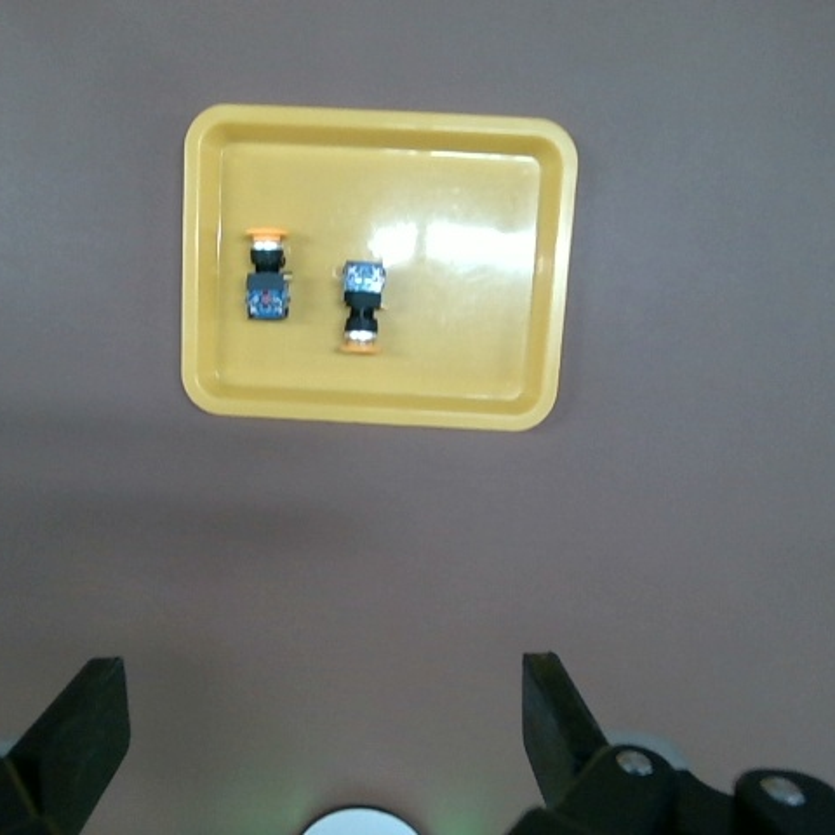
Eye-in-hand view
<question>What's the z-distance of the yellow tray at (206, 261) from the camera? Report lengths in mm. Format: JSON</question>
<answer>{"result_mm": 596}</answer>
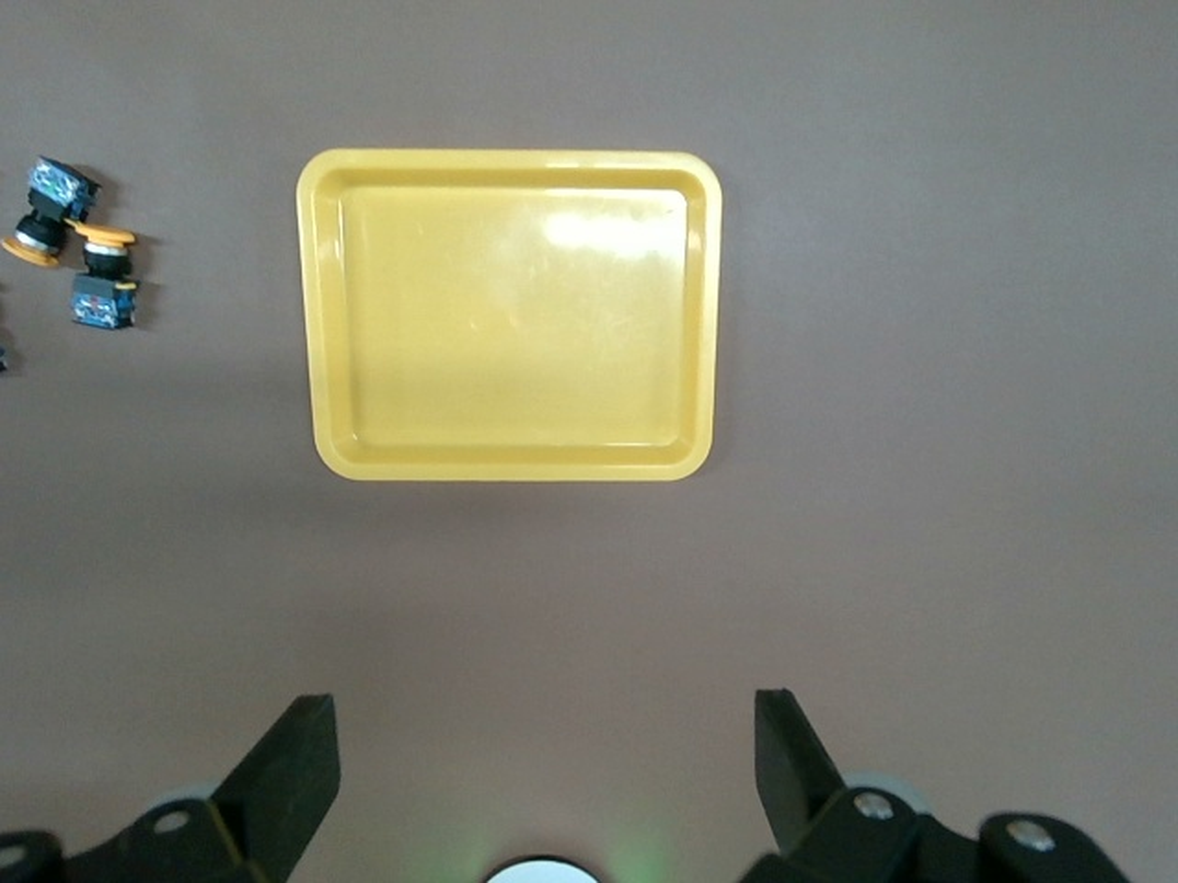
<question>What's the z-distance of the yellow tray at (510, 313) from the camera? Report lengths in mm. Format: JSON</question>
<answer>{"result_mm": 601}</answer>
